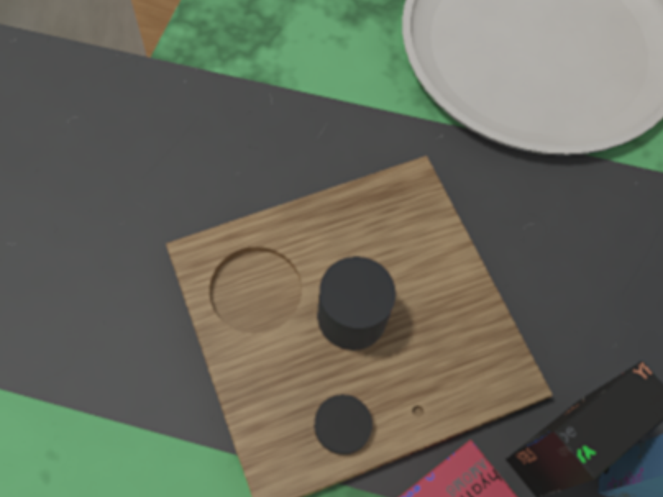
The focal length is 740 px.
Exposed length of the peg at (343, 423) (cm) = 0.7
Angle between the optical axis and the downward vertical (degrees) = 24
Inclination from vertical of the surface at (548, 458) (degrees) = 0
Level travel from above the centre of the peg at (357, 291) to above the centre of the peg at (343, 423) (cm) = 6.0
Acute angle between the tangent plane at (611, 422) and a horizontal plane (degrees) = 0
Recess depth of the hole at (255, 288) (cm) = 0.7
